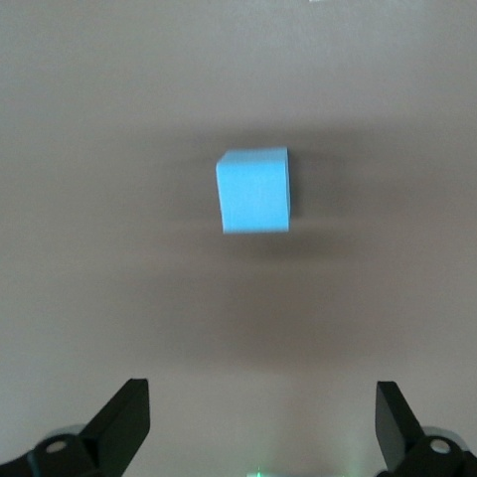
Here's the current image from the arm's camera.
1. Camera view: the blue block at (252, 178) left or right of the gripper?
Left
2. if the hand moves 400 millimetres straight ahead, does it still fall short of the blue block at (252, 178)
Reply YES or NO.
NO
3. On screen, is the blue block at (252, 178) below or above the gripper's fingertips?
Above
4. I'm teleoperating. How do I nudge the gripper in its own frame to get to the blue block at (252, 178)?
Left: 20 millimetres, up: 102 millimetres and forward: 175 millimetres
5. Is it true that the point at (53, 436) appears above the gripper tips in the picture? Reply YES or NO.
NO
